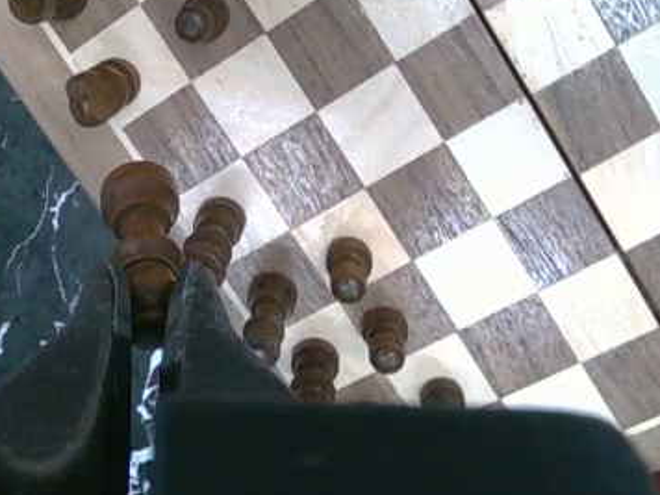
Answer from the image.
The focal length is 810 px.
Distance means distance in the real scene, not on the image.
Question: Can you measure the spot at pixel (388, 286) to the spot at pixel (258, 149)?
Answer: about 6.6 cm

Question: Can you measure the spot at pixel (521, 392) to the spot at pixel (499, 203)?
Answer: about 7.1 cm

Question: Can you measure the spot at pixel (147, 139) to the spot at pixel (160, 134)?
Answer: about 0.5 cm

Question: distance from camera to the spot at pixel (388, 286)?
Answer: about 28.7 cm

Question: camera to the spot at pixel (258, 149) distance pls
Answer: about 27.1 cm

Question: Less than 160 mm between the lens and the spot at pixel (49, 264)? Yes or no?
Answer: no

